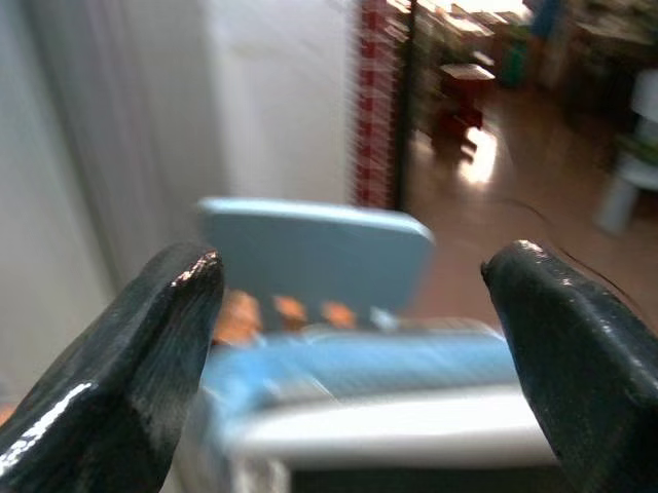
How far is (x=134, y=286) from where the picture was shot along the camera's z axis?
0.07 m

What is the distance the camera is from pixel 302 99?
88.6 cm

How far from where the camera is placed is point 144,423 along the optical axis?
64 mm

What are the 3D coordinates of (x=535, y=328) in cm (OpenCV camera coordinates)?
(4.1, 1.7, 8.1)

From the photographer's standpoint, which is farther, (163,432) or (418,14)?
(418,14)

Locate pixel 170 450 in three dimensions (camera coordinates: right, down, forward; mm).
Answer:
(-29, 38, 74)

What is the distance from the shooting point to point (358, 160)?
0.91 m

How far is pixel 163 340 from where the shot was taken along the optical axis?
0.07 meters

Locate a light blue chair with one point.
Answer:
(320, 241)

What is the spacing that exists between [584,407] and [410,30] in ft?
2.79

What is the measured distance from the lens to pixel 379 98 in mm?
836

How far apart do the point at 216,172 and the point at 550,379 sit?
859mm

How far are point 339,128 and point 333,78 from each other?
10.4 cm

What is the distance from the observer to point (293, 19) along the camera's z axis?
828mm

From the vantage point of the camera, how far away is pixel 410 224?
58.9cm

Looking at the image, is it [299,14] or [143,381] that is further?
[299,14]

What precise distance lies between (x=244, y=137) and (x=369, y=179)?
1.014 feet

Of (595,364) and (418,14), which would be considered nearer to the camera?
(595,364)
